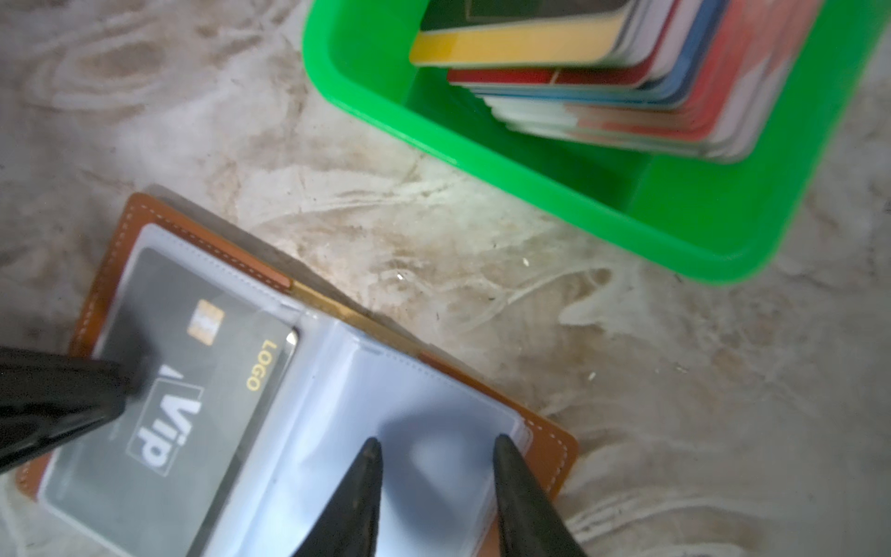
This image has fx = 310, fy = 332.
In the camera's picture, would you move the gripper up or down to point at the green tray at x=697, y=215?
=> up
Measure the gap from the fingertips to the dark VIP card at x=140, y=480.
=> 9.5 centimeters
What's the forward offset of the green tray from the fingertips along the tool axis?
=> 0.6 centimeters
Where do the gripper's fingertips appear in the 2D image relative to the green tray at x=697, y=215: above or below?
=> below
